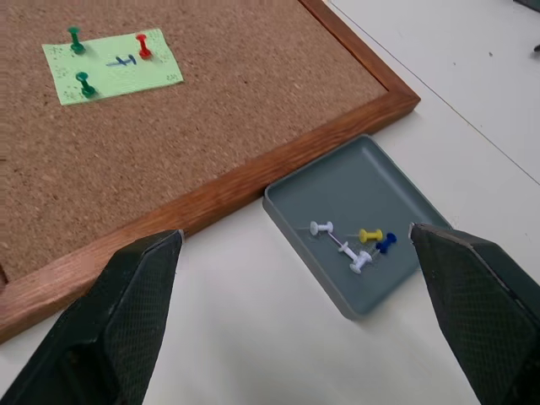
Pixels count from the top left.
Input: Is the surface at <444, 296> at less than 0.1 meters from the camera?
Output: yes
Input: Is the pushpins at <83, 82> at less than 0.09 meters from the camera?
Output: no
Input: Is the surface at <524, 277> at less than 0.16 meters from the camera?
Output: yes
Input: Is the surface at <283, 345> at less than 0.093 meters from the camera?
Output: no
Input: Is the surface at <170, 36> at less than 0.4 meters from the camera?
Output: yes
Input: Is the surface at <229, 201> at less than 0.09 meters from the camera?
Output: no
